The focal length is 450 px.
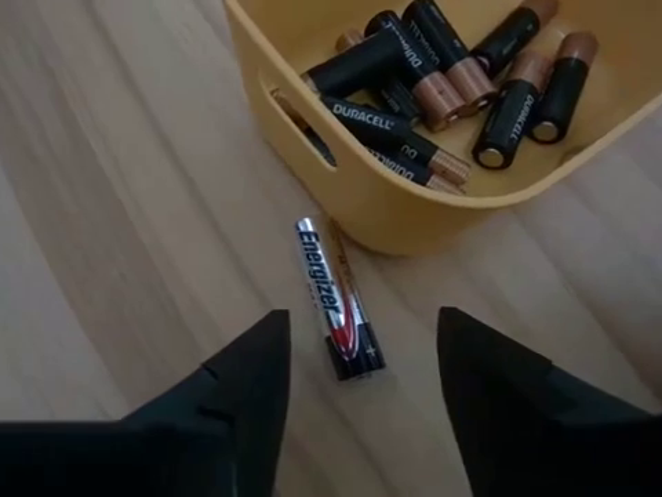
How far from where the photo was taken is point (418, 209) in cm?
9.8

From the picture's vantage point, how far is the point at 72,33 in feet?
0.531

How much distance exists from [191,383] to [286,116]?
77mm

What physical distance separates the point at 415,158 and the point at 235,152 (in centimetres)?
6.1

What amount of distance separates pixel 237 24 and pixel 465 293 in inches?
4.07

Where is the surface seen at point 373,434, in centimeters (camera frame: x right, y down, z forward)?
(1.2, 5.3, 12.8)

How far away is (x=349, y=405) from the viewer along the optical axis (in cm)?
13.0

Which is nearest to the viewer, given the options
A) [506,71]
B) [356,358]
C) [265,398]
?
[265,398]

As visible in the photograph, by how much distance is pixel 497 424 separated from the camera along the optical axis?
75 millimetres

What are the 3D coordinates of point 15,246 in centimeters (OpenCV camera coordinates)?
(-9.6, -0.1, 13.1)

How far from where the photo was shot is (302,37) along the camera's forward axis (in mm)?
159

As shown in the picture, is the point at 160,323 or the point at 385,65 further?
the point at 385,65

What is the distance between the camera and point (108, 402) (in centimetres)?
12.0

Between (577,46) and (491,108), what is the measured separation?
4.7 cm

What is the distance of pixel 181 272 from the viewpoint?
0.136 m

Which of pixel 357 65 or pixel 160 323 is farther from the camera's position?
pixel 357 65

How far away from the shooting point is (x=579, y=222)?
16.4cm

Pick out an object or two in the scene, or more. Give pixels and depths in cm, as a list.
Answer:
- yellow bin (419, 207): 9.7 cm
